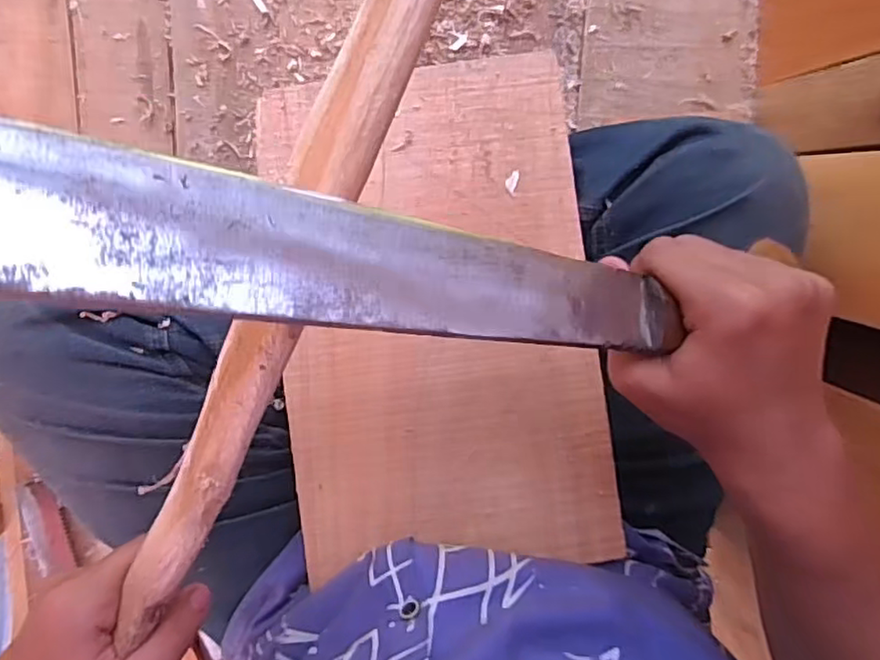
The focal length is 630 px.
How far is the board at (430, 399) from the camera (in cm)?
39.9
